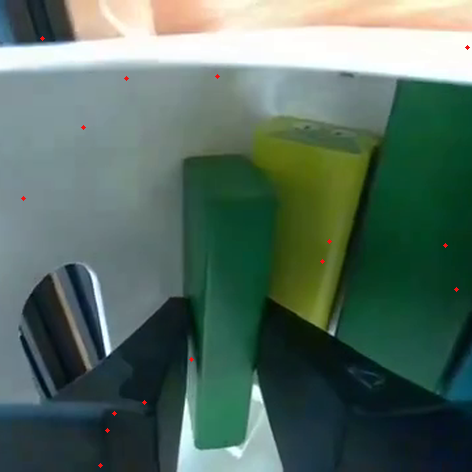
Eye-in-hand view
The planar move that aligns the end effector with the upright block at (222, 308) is 0.2cm left and 1.1cm up.
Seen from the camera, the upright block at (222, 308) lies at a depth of 8.9cm.
